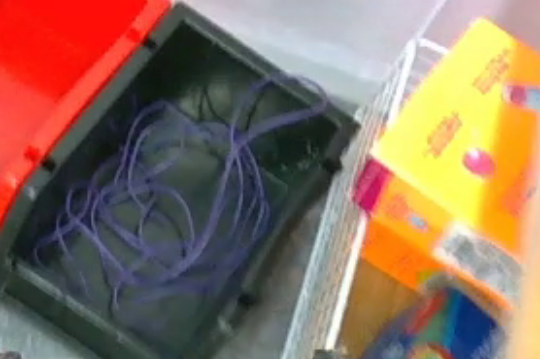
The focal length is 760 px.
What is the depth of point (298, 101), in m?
0.404
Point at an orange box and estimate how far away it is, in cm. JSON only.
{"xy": [447, 177], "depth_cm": 33.3}
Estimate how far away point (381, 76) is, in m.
0.525
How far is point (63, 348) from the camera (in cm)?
41.0
